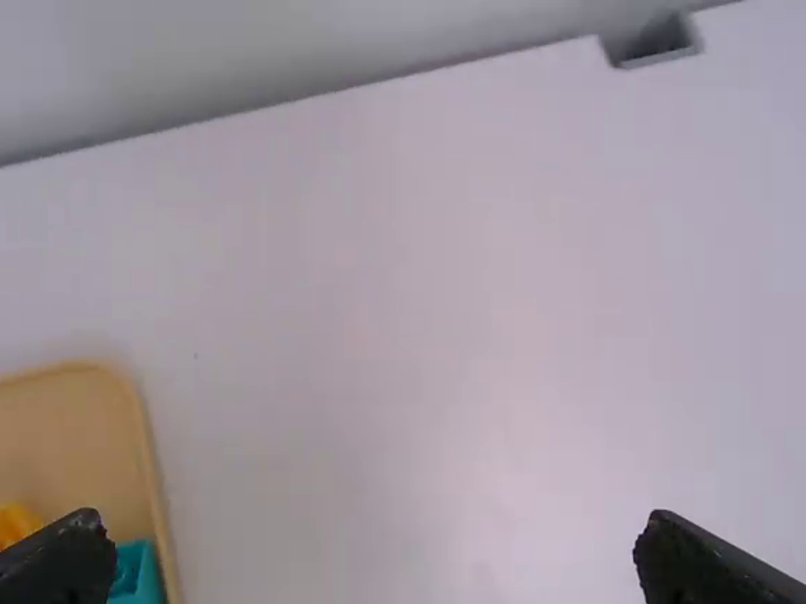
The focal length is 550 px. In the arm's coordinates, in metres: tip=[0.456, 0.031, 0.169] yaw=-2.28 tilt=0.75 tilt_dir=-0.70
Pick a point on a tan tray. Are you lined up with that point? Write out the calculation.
Tan tray: at (40, 420)
Where the gripper would land if lowered vertically: (374, 521)
Error right in the picture: about -0.176 m
Error up in the picture: about 0.051 m
Picture right, in the arm's axes = (cos(yaw), sin(yaw)) = (cos(-2.28), sin(-2.28)) = (-0.651, -0.759)
Picture up, in the arm's axes = (-sin(yaw), cos(yaw)) = (0.759, -0.651)
Move = error right * picture right + error up * picture up = -0.176 * (-0.651, -0.759) + 0.051 * (0.759, -0.651) = (0.153, 0.100) m
Goal = tip + move = (0.456, 0.031) + (0.153, 0.100) = (0.609, 0.131) m
Length of the move = sqrt(0.153^2 + 0.100^2) = 0.183 m
Lined up (within 0.02 m)? 0.183 >= 0.02, so no
